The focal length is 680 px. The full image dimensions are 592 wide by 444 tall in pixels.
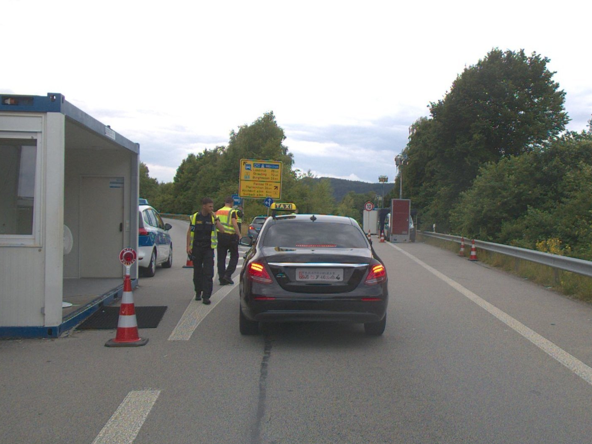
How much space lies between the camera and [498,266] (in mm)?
21598

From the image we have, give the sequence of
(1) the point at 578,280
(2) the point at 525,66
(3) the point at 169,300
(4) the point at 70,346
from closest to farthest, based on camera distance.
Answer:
(4) the point at 70,346 < (3) the point at 169,300 < (1) the point at 578,280 < (2) the point at 525,66

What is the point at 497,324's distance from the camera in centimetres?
960

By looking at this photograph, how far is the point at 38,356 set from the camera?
7382 millimetres

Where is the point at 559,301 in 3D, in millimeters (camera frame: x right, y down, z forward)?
(4981, 1429, 12538)

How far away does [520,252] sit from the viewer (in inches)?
757

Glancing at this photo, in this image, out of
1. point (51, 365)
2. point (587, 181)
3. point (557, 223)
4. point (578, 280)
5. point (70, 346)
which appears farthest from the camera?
point (587, 181)

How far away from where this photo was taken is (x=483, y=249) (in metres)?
25.3

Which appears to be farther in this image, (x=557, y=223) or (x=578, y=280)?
(x=557, y=223)

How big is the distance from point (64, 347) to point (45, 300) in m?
0.75

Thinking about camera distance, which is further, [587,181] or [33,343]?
[587,181]

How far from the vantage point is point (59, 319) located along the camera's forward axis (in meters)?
8.29

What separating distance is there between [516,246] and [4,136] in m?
17.3

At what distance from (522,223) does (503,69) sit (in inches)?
850

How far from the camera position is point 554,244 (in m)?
18.9

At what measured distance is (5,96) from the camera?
8243 mm

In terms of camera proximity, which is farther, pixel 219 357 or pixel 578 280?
pixel 578 280

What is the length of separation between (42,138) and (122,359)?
9.26 ft

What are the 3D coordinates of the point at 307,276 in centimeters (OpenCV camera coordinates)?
(13, 59, 765)

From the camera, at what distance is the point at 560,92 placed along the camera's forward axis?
4463 cm

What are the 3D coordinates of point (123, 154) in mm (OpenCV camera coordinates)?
(-3521, -1325, 14158)

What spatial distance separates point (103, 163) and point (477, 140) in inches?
1239

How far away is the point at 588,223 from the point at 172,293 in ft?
39.0
